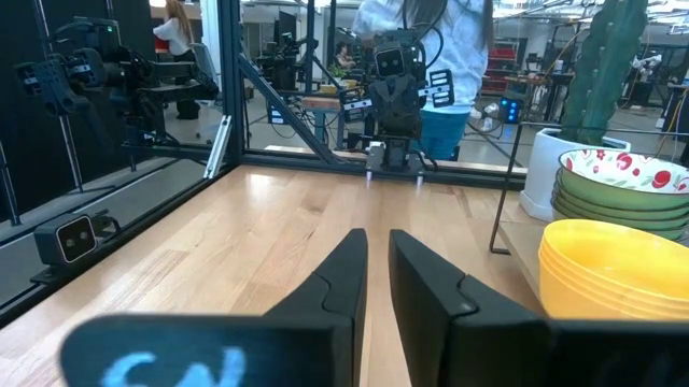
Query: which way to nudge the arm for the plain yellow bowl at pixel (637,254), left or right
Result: right
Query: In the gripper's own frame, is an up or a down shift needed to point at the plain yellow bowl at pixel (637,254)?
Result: down
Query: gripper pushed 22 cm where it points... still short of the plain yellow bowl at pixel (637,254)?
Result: no
